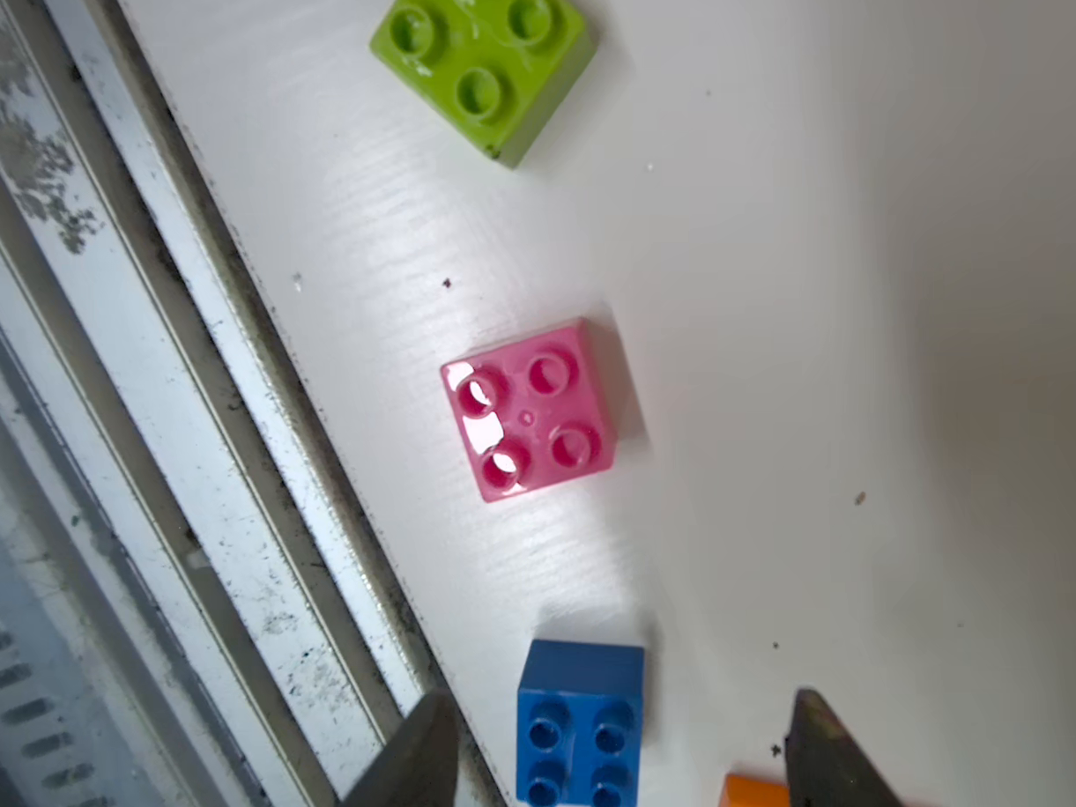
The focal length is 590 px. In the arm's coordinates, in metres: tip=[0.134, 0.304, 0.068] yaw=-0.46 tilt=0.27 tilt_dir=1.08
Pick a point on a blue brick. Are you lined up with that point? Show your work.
Blue brick: at (583, 682)
Where the gripper would land: (614, 544)
Offset right in the image ≈ -0.007 m
Offset up in the image ≈ -0.028 m
Image right, in the arm's axes = (cos(yaw), sin(yaw)) = (cos(-0.46), sin(-0.46)) = (0.896, -0.444)
Image up, in the arm's axes = (-sin(yaw), cos(yaw)) = (0.444, 0.896)
Move = offset right * image right + offset up * image up = -0.007 * (0.896, -0.444) + (-0.028) * (0.444, 0.896) = (-0.019, -0.022) m
Target = tip + move = (0.134, 0.304) + (-0.019, -0.022) = (0.115, 0.282) m
Length of the move = sqrt((-0.019)^2 + (-0.022)^2) = 0.029 m
Lined up (within 0.02 m)? 0.029 >= 0.02, so no
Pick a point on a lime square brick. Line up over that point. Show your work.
Lime square brick: at (484, 40)
Where the gripper would land: (614, 544)
Offset right in the image ≈ -0.028 m
Offset up in the image ≈ 0.112 m
Image right, in the arm's axes = (cos(yaw), sin(yaw)) = (cos(-0.46), sin(-0.46)) = (0.896, -0.444)
Image up, in the arm's axes = (-sin(yaw), cos(yaw)) = (0.444, 0.896)
Move = offset right * image right + offset up * image up = -0.028 * (0.896, -0.444) + 0.112 * (0.444, 0.896) = (0.025, 0.113) m
Target = tip + move = (0.134, 0.304) + (0.025, 0.113) = (0.159, 0.417) m
Length of the move = sqrt(0.025^2 + 0.113^2) = 0.116 m
Already lined up (within 0.02 m)? 0.116 >= 0.02, so no
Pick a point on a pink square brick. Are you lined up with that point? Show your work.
Pink square brick: at (525, 396)
Where the gripper would land: (614, 544)
Offset right in the image ≈ -0.020 m
Offset up in the image ≈ 0.043 m
Image right, in the arm's axes = (cos(yaw), sin(yaw)) = (cos(-0.46), sin(-0.46)) = (0.896, -0.444)
Image up, in the arm's axes = (-sin(yaw), cos(yaw)) = (0.444, 0.896)
Move = offset right * image right + offset up * image up = -0.020 * (0.896, -0.444) + 0.043 * (0.444, 0.896) = (0.001, 0.047) m
Target = tip + move = (0.134, 0.304) + (0.001, 0.047) = (0.135, 0.351) m
Length of the move = sqrt(0.001^2 + 0.047^2) = 0.047 m
Lined up (within 0.02 m)? 0.047 >= 0.02, so no
